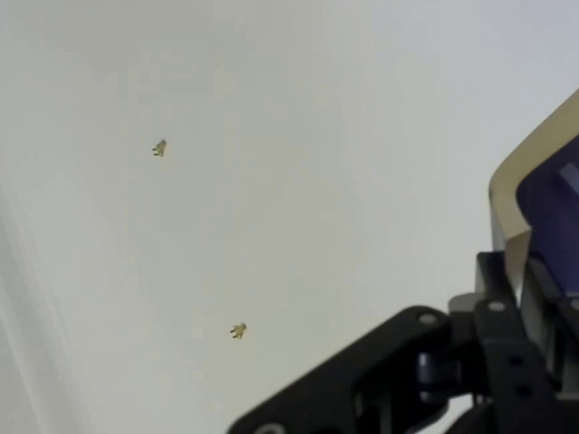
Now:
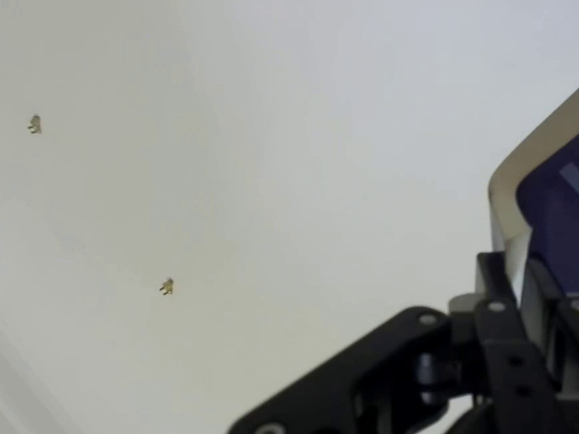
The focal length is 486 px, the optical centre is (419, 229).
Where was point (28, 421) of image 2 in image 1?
[50, 417]
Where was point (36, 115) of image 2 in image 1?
[162, 141]
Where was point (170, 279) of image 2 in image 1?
[243, 324]
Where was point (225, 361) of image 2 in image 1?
hidden
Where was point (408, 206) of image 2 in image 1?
hidden
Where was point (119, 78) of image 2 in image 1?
[258, 132]
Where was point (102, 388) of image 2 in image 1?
[137, 409]
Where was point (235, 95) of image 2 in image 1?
[369, 178]
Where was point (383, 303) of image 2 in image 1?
hidden
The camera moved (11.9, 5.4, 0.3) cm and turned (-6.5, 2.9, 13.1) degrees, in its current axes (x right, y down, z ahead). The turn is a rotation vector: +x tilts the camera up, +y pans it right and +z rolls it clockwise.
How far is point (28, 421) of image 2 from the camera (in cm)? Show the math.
Same point in image 1: (50, 417)
Lens distortion: small
With the camera's turn undone = (50, 417) rotated by (6.5, -2.9, -13.1) degrees = (75, 442)
Disparity in x = 75 − 28 = 47 px
Pixels from centre = 75 − 419 = -344 px
Depth = (focal length × move right − pixels from centre × move ahead) ÷ disparity = (486 × 11.9 − (-344) × 0.3) ÷ 47 = (5783.4 − (-103.2)) ÷ 47 = 5886.6 ÷ 47 = 125.2 cm
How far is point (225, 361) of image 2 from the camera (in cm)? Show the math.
Same point in image 1: hidden, so can't triangulate
Depth ≈ 83.3 cm
